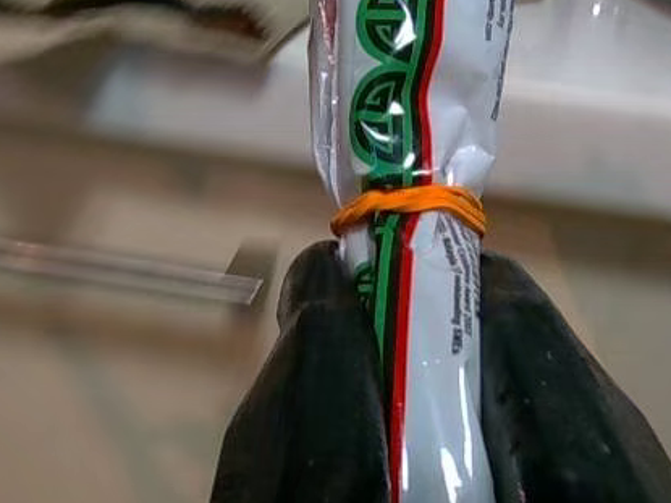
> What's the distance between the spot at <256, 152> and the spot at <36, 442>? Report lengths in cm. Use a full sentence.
Between the spot at <256, 152> and the spot at <36, 442>, the distance is 22.4 cm.
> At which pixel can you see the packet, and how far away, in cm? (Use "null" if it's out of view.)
<419, 136>, 8.4 cm
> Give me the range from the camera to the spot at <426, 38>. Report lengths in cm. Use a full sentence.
From the lens, the spot at <426, 38> is about 8.6 cm away.
